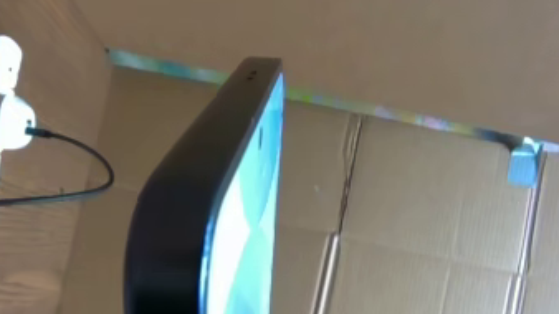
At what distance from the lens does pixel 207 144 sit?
6.9 cm

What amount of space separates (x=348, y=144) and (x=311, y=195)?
0.357 feet

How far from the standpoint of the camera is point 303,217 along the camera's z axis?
92.9cm

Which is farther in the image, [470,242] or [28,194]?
[470,242]

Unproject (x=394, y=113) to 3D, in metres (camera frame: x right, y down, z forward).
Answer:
(0.185, -0.071, 0.937)

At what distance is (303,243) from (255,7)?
434 millimetres

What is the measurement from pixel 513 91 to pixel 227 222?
772 mm

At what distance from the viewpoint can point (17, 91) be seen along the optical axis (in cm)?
58.0

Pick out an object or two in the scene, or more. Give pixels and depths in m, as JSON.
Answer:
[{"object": "handset", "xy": [199, 265], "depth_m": 0.054}]

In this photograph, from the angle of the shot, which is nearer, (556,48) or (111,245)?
(556,48)

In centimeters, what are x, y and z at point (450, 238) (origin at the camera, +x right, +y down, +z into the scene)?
(28.1, 13.8, 94.9)

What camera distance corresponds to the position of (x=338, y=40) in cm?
69.0

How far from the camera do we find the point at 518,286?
0.95 m

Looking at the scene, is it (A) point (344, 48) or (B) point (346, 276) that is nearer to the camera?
(A) point (344, 48)

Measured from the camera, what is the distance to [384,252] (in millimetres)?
934

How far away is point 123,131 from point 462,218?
1.962 ft

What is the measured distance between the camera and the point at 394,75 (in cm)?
77.2

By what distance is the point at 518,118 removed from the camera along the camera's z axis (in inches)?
33.65
